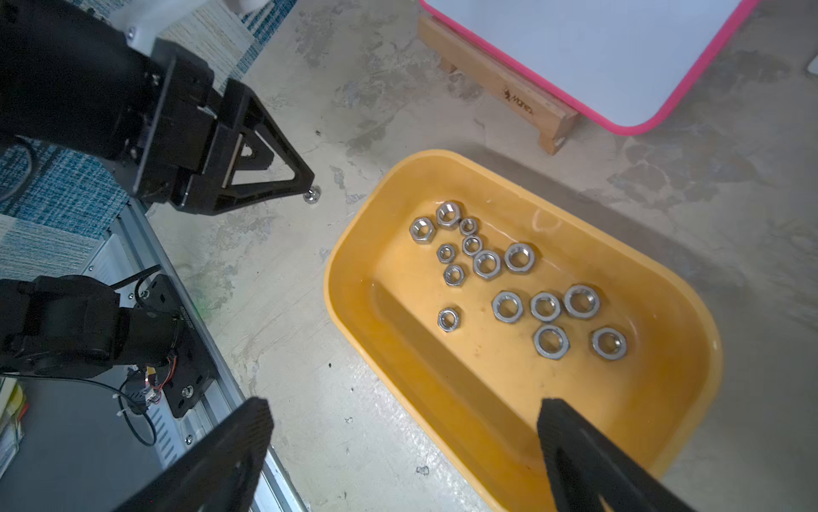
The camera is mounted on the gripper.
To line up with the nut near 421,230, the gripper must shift right.
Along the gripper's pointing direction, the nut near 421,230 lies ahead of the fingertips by 21.8 centimeters.
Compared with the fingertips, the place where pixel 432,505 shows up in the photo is lower.
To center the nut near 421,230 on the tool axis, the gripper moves 1.6 centimeters to the right and 2.6 centimeters down.
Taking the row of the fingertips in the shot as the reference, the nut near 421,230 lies above it.
